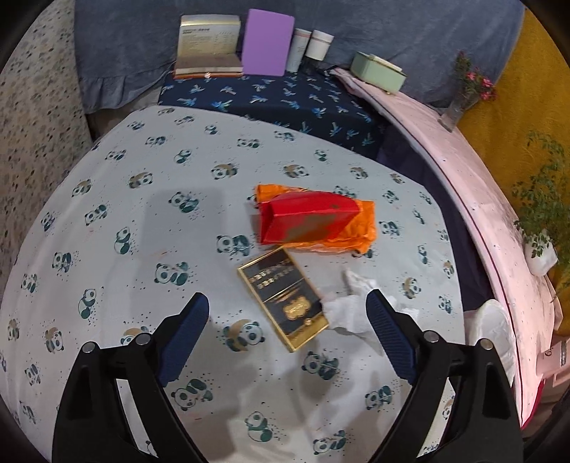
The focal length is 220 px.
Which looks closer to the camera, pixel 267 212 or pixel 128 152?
pixel 267 212

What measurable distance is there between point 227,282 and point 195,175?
0.15 meters

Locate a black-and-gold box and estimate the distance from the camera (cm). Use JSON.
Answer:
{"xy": [283, 297], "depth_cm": 19.5}

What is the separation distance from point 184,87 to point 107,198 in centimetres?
41.8

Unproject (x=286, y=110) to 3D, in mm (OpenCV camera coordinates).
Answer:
(2, -307, 498)

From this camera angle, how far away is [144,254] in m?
0.19

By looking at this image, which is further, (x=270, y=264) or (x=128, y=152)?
(x=128, y=152)

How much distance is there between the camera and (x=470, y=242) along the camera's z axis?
44.2 cm

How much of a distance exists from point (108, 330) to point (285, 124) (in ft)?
1.88

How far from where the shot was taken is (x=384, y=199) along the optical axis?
13.10 inches

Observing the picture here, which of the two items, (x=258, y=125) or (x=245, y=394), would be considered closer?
(x=245, y=394)

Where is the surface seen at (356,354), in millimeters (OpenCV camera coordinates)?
(72, 126, 191)

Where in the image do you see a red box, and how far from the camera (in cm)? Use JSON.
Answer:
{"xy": [306, 221], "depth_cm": 20.2}

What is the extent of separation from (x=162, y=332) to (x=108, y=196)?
240 mm

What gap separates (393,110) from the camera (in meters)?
0.54

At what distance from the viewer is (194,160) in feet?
0.91

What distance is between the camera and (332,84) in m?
0.73

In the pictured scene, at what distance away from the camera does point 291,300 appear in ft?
0.64

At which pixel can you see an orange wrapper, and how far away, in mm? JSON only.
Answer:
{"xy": [360, 228], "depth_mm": 243}

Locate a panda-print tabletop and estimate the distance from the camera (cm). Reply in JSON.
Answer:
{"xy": [118, 199], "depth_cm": 21.4}

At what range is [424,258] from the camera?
28.9 centimetres
